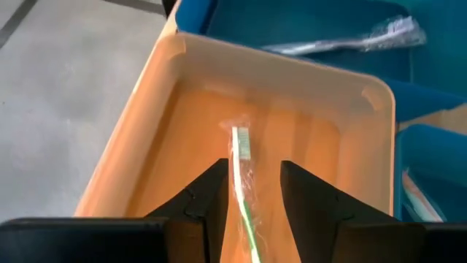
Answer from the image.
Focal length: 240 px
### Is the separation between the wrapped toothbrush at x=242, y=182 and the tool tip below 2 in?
No

